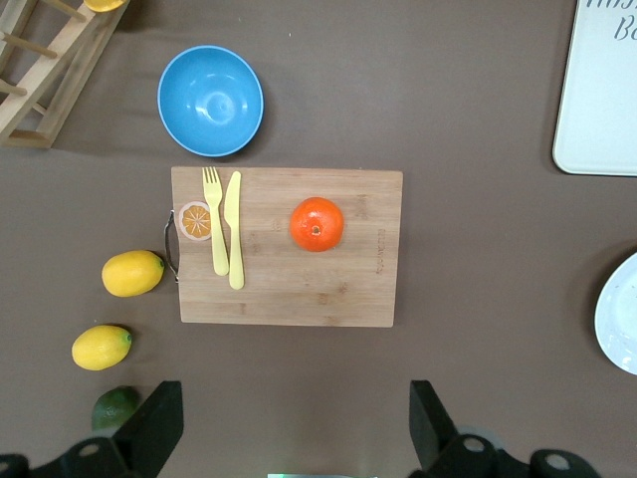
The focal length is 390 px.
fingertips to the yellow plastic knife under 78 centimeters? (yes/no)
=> yes
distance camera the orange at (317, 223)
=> 50.5 centimeters
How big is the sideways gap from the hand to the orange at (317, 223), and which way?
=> right by 0.3 centimeters
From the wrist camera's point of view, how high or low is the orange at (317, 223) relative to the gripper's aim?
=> up by 5.8 centimeters
